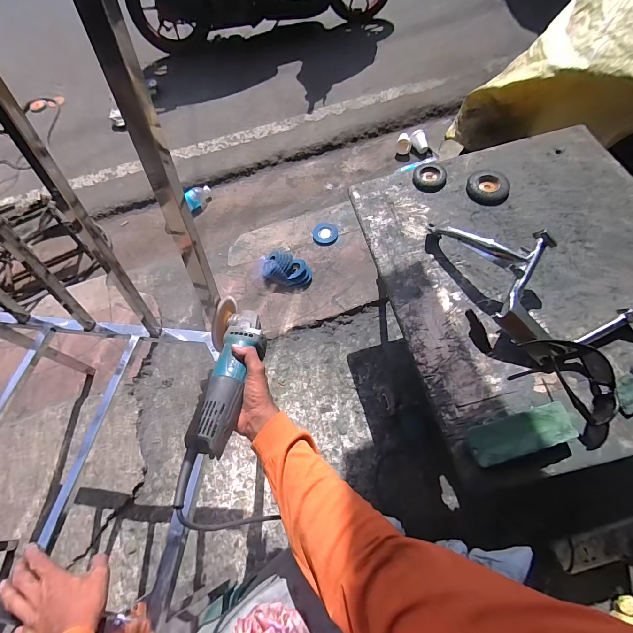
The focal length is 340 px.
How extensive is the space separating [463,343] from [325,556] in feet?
1.643

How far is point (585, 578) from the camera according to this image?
0.785 m

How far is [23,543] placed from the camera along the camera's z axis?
91.1cm

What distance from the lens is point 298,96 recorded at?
1959mm

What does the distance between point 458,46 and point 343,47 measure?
700 mm

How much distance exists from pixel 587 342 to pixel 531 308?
0.118 m

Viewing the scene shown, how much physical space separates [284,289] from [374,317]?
0.347 m

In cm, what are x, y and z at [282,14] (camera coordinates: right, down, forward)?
(-22.1, -195.8, 217.4)

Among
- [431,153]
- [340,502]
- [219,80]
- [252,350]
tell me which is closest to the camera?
[340,502]

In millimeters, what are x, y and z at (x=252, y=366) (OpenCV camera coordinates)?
(-94, 75, 496)

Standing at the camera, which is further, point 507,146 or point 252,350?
point 507,146

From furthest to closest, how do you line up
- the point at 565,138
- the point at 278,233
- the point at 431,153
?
the point at 431,153 → the point at 278,233 → the point at 565,138

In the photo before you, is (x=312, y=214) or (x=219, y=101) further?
(x=219, y=101)

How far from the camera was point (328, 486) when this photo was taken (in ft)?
1.391

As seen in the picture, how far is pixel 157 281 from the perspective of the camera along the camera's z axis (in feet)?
4.400

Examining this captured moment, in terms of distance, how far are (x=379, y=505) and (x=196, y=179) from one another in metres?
1.652

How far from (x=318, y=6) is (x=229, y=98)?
2.878 ft

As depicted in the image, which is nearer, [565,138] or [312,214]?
[565,138]

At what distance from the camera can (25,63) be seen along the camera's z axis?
172.0 cm

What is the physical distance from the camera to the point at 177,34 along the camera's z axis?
2.174 m

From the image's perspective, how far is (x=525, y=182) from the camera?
864 millimetres

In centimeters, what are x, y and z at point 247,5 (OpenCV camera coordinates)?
(-43.1, -194.7, 210.0)

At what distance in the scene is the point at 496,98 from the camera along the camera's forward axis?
1.099 meters
